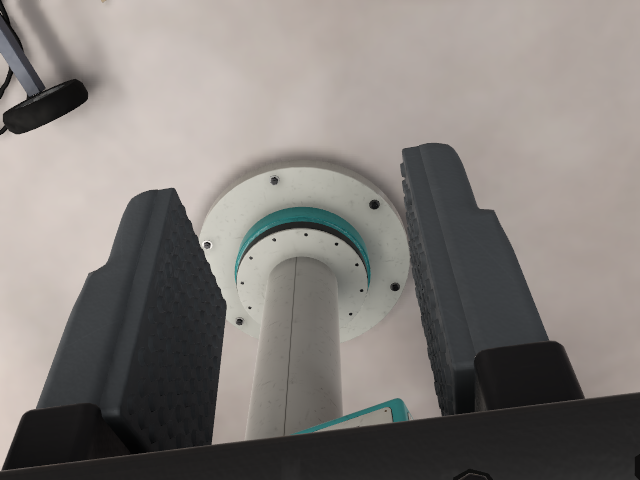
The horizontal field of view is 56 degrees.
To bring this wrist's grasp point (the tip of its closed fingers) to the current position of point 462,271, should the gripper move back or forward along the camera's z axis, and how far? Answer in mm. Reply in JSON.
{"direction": "back", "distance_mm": 43}

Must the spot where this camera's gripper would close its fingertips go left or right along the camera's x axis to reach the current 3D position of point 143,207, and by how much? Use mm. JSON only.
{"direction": "left", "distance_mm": 31}

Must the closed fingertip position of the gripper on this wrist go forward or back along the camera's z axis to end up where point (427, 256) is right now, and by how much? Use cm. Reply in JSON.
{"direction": "back", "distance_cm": 3.7}

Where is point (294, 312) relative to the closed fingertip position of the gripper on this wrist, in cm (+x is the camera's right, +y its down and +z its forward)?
(-4.8, 14.7, 106.7)

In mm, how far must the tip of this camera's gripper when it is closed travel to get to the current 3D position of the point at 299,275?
1189

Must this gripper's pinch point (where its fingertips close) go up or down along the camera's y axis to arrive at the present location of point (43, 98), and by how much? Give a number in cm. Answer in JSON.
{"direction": "up", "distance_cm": 28.1}

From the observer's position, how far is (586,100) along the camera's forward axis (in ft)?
4.416

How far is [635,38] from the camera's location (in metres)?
1.279

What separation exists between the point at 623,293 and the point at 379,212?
72.7 centimetres

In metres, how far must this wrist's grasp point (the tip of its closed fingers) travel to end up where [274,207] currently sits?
1.304

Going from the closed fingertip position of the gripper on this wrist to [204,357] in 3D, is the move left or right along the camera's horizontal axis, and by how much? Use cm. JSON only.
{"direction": "left", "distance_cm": 2.0}

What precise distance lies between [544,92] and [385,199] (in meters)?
0.428

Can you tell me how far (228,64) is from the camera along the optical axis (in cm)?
130.8

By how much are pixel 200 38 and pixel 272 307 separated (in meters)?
0.597

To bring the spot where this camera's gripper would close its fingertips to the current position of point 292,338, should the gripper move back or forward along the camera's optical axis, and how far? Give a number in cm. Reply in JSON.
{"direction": "forward", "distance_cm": 99.6}

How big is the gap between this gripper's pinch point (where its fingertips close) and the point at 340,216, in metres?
1.312

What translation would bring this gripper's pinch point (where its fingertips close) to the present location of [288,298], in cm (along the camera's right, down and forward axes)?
(-6.2, 12.3, 111.4)

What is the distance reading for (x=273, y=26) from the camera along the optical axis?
1268 mm

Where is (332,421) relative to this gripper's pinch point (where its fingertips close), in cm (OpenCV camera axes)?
(2.0, 24.4, 66.7)

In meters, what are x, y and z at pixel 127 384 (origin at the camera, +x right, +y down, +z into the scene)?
(-0.028, 0.021, 0.086)
